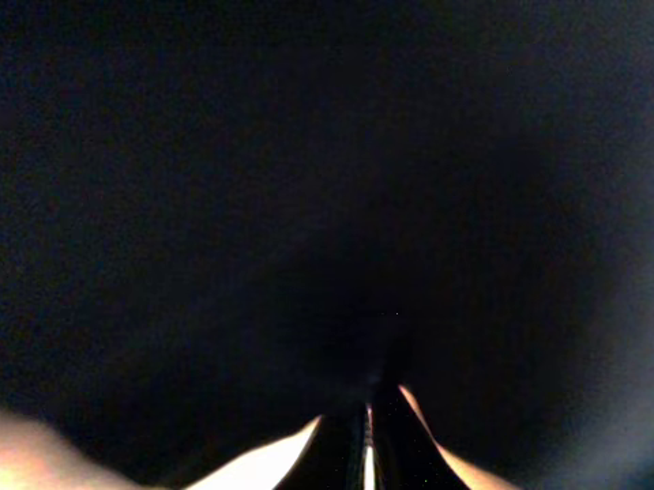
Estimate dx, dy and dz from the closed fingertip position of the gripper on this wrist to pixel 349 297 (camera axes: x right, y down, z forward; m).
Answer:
(-0.002, -0.020, 0.018)

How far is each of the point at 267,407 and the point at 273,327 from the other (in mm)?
23

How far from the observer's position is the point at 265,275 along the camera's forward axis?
10.8 centimetres

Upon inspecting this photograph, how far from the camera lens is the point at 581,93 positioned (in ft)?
0.342

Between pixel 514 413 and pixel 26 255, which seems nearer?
pixel 26 255

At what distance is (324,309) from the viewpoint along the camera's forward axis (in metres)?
0.113

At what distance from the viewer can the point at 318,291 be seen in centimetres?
11.2

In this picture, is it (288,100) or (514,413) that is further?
(514,413)

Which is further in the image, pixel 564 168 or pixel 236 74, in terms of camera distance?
pixel 564 168

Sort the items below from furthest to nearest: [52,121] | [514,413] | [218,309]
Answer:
[514,413] > [218,309] > [52,121]

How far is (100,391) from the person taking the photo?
0.111 m

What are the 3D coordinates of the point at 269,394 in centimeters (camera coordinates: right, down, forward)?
(-1.5, 3.9, 11.7)

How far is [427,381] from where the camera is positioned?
0.409 feet

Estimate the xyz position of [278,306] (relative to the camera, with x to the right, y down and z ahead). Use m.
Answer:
(-0.012, 0.015, 0.111)

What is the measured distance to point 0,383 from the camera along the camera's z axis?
10.6cm

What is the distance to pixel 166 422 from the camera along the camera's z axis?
115 millimetres

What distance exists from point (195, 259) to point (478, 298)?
75 mm

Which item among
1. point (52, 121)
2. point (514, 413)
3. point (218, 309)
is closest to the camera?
point (52, 121)

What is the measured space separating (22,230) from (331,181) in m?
0.064

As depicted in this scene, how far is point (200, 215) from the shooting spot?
0.330 feet

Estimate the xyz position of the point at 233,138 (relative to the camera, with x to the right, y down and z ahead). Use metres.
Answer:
(-0.019, -0.022, 0.095)

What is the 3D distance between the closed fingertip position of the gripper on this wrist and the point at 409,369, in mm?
31

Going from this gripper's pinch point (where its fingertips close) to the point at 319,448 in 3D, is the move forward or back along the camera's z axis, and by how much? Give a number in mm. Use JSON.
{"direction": "back", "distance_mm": 30}

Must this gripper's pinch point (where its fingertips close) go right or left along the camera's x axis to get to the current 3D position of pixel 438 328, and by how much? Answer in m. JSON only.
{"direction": "right", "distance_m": 0.023}

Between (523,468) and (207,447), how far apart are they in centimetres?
11.0

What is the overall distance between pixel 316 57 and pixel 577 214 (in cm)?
8.3

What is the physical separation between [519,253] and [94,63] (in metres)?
0.108
